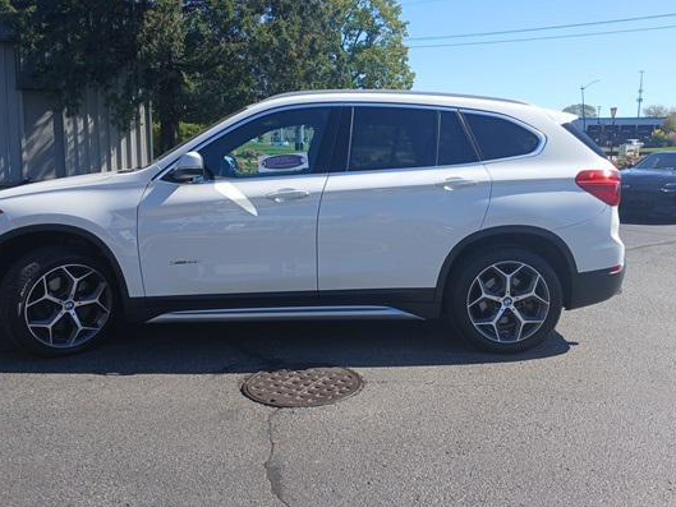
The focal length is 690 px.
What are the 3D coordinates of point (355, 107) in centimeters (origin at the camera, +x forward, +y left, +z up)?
(502, -13, 107)

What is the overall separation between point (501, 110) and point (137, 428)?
3.40 meters

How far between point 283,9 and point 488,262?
14.4 meters

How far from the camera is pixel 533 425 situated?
12.8 ft

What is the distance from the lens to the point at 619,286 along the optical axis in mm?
5211

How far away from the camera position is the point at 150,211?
184 inches

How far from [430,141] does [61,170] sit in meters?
15.1

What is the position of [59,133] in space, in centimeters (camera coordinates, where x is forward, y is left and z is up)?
(1772, 728, 314)

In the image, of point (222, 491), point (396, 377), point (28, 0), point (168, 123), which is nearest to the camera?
point (222, 491)

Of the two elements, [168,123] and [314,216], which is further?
[168,123]

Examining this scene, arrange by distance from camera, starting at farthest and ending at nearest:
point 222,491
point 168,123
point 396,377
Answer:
point 168,123 → point 396,377 → point 222,491

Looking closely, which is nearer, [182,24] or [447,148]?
[447,148]

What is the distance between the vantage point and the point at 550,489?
3238 millimetres

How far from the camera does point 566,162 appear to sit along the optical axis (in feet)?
16.7

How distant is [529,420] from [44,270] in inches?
130

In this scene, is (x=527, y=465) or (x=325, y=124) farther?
(x=325, y=124)

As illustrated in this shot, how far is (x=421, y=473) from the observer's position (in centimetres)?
337

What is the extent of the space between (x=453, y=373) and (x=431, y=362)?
0.84ft

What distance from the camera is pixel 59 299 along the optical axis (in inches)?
189

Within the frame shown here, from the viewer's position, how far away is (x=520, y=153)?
5.09 metres

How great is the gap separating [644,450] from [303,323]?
114 inches

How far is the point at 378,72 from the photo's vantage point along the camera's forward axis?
4551cm

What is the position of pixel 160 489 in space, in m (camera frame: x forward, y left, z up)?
(3.17, 0.82, -1.09)
